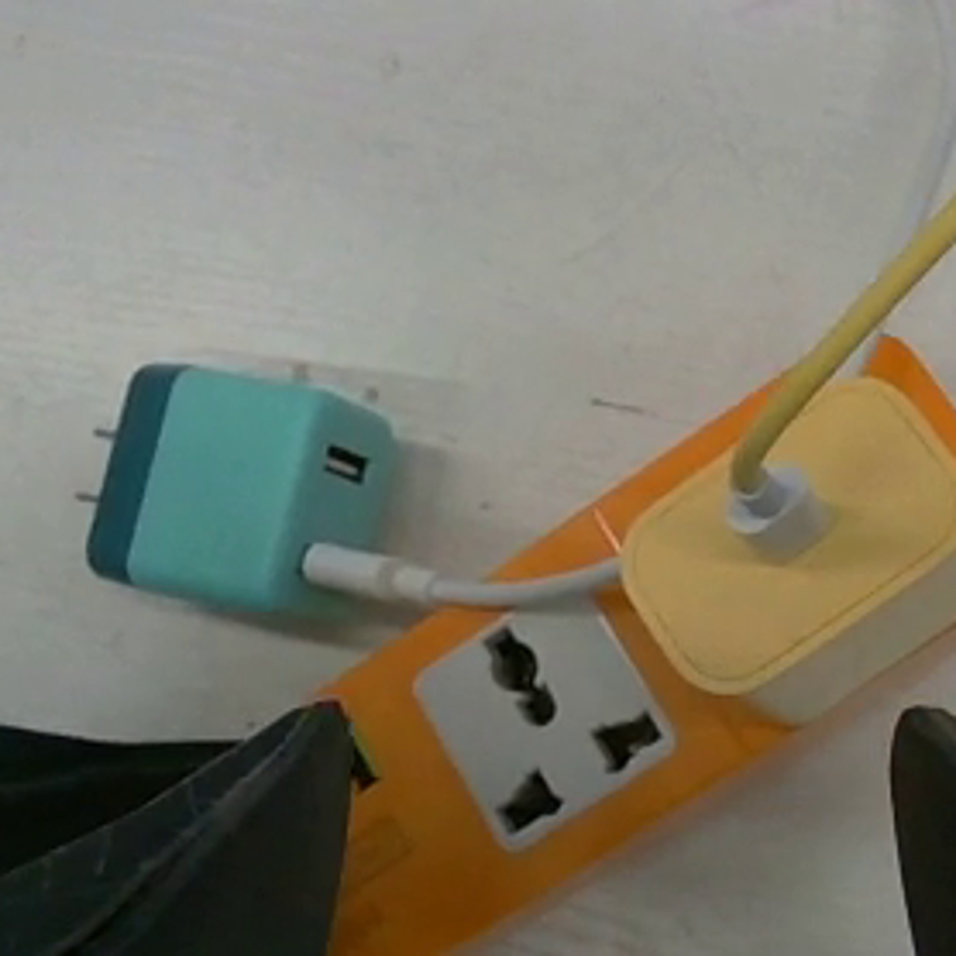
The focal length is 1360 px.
If a plate must go to the right of both the teal plug at [239, 469] and the yellow plug at [775, 634] in the image, which one must it go beside, the teal plug at [239, 469] or the yellow plug at [775, 634]?
Answer: The yellow plug.
Which side edge of the frame is the teal plug at [239, 469] farthest from: right or left?
Answer: Right.
